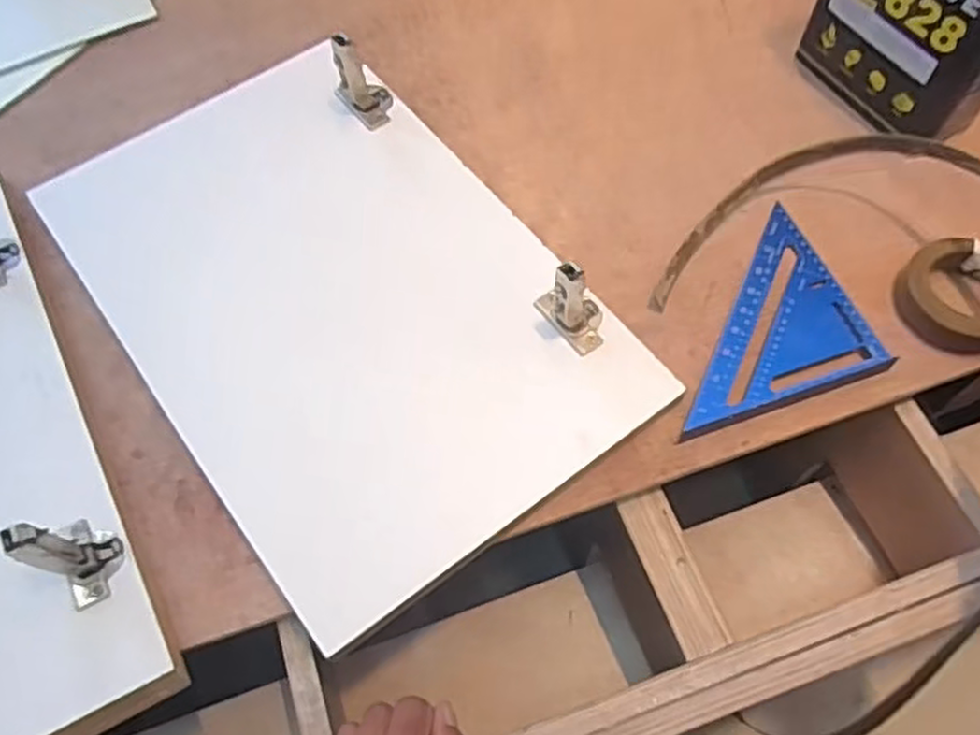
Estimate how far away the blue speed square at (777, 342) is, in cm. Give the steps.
Endpoints: (779, 203), (681, 440)
Actual size ≈ 20.9 cm
Apparent size = √((779 - 681)² + (440 - 203)²) = 256 px
Focal length ≈ 730 px
Distance = focal length × actual size / apparent size = 730 × 20.9 / 256 = 59.6 cm
